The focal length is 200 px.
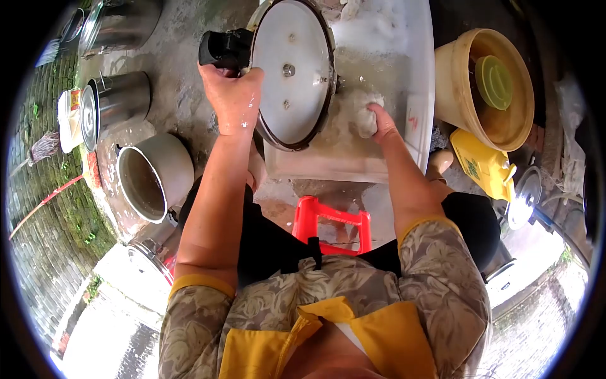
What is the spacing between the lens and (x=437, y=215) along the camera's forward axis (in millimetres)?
267

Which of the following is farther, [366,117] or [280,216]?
[280,216]

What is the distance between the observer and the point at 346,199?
759 mm

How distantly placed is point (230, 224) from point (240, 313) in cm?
12.1

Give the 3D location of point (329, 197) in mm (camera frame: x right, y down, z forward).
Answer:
(101, -2, 763)

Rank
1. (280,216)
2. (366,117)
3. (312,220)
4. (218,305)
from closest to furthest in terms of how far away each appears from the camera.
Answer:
(218,305) < (366,117) < (312,220) < (280,216)

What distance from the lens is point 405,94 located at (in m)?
0.504

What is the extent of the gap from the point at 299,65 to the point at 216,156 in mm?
321

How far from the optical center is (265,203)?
812mm

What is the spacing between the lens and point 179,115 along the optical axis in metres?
0.626

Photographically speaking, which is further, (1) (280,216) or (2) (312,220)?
(1) (280,216)

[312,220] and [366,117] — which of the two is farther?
[312,220]

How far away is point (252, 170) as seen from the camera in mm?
593

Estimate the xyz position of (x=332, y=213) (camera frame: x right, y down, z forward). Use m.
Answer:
(0.102, 0.056, 0.695)

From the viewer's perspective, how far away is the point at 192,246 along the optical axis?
0.757 feet

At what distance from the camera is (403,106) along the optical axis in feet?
1.755

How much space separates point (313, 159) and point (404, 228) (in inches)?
14.26

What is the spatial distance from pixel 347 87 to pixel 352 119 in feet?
0.413

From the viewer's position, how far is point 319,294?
0.225 meters

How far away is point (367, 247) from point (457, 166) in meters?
0.504

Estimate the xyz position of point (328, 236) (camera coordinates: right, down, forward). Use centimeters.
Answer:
(10.7, 17.2, 86.2)

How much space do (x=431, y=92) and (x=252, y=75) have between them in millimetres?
435

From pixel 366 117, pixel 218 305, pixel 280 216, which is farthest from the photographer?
pixel 280 216
